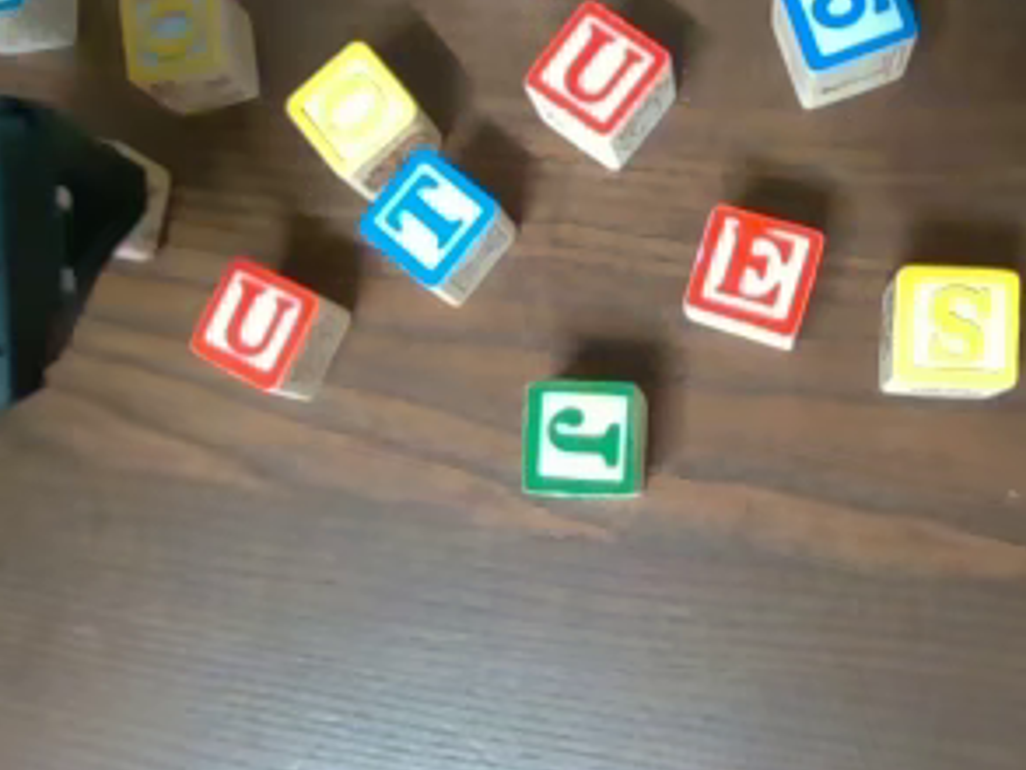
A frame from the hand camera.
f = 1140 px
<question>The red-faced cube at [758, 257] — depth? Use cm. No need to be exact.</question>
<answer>Its depth is about 30cm.</answer>
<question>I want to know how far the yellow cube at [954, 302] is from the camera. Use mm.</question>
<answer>I'd say 286mm.</answer>
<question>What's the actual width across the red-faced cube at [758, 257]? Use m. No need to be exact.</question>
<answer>About 0.03m, judging by the image.</answer>
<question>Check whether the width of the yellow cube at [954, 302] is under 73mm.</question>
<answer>Yes.</answer>
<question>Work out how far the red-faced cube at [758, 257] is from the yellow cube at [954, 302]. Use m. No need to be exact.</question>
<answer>That's roughly 0.05m.</answer>
